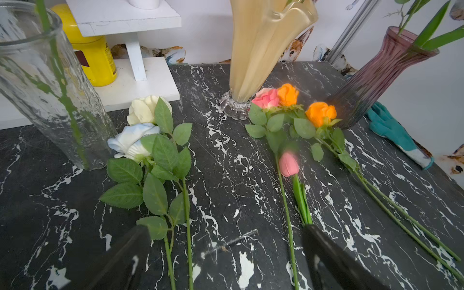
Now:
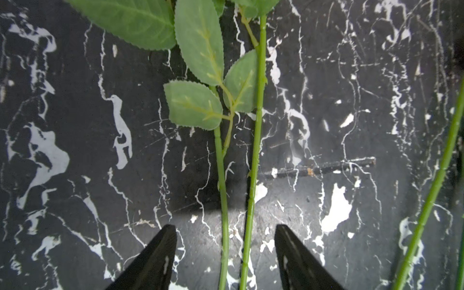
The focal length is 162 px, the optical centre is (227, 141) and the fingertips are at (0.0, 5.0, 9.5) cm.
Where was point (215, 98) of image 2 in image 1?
[163, 221]
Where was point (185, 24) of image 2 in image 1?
[147, 193]
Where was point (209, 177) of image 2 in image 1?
[163, 270]
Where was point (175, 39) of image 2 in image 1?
[143, 200]
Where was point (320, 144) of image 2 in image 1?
[225, 230]
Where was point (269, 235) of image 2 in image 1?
out of view
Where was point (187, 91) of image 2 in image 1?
[148, 221]
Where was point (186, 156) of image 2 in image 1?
[149, 260]
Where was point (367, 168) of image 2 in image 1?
[255, 236]
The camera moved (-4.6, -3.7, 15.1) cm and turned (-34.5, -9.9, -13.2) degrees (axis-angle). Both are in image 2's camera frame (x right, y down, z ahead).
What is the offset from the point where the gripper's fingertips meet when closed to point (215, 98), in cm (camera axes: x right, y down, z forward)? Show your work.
Same point in image 1: (163, 221)
Lens distortion: small
Corrected for the turn = (163, 221) rotated by (34.5, 9.9, 13.2) degrees = (194, 105)
Parallax in x = 194 - 215 = -21 px
Pixels from centre = 194 - 227 = -33 px
Depth = (focal length · move right - pixels from centre · move ahead) / parallax = (162 · (-4.6) - (-33) · 15.1) / (-21) = (-745.2 - (-498.3)) / (-21) = -246.9 / (-21) = 11.8 cm
Right of the camera ≈ -0.9 cm
Down from the camera ≈ -2.9 cm
Offset = (right, down, depth) - fingertips = (-0.9, -2.9, 11.8) - (0.0, 5.0, 9.5) = (-0.9, -7.9, 2.3) cm
Between the fingers? no
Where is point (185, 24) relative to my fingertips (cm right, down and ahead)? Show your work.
Same point in image 1: (147, 193)
Lens distortion: small, but non-square pixels can throw off triangulation
Depth ≈ 9.9 cm
Right of the camera ≈ -2.5 cm
Down from the camera ≈ -6.7 cm
Offset = (right, down, depth) - fingertips = (-2.5, -6.7, 9.9) - (0.0, 5.0, 9.5) = (-2.5, -11.7, 0.4) cm
Between the fingers? no
